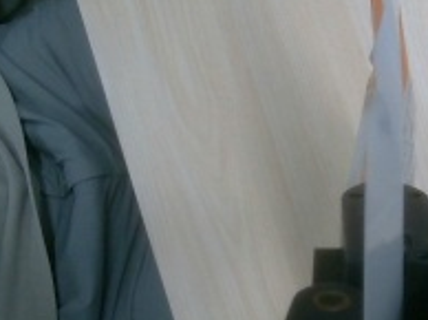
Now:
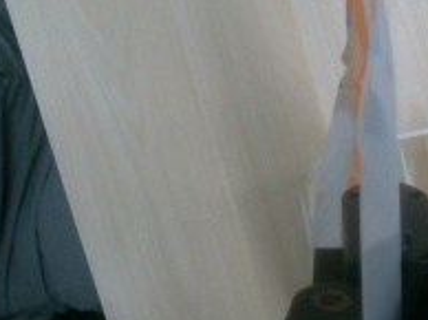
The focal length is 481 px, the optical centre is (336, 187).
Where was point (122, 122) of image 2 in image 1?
[219, 224]
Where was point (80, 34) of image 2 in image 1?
[179, 141]
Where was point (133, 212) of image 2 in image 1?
[230, 313]
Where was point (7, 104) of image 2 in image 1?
[107, 203]
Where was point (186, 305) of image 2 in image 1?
out of view
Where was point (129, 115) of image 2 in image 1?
[225, 218]
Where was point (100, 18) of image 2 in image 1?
[197, 126]
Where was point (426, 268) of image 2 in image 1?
on the gripper
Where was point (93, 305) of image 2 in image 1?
out of view
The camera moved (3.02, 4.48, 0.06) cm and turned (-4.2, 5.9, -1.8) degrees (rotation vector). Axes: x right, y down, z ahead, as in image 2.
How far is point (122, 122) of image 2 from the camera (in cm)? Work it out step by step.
Match in image 1: (219, 224)
Lens distortion: small
Without the rotation = (219, 224) rotated by (4.2, -5.9, 1.8) degrees = (165, 185)
Disparity in y = 185 - 122 = 63 px
Pixels from centre = 185 - 187 = -2 px
Depth = (focal length * move down - pixels from centre * move ahead) / disparity = (481 * 4.48 - (-2) * 0.06) / 63 = (2154.88 - (-0.12)) / 63 = 2155 / 63 = 34.2 cm
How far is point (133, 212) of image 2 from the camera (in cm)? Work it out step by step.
Match in image 1: (230, 313)
Lens distortion: small
Without the rotation = (230, 313) rotated by (4.2, -5.9, 1.8) degrees = (175, 275)
Disparity in y = 275 - 212 = 63 px
Pixels from centre = 275 - 187 = 88 px
Depth = (focal length * move down - pixels from centre * move ahead) / disparity = (481 * 4.48 - 88 * 0.06) / 63 = (2154.88 - 5.28) / 63 = 2149.6 / 63 = 34.1 cm
